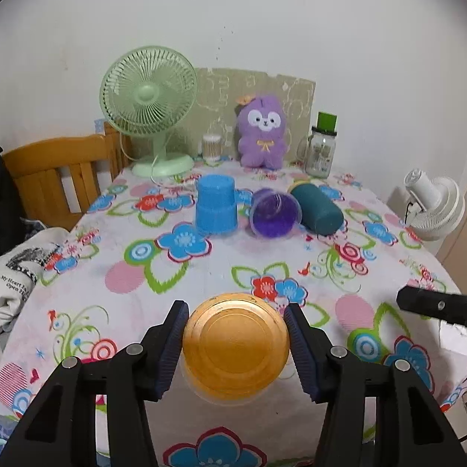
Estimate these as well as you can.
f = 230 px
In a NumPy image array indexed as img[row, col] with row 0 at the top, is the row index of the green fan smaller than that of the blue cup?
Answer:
yes
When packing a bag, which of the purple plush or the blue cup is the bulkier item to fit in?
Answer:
the purple plush
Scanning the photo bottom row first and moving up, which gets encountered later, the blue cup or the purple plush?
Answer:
the purple plush
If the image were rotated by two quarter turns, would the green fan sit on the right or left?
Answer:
right
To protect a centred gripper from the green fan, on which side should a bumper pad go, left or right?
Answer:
left
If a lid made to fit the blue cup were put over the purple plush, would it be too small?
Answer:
yes
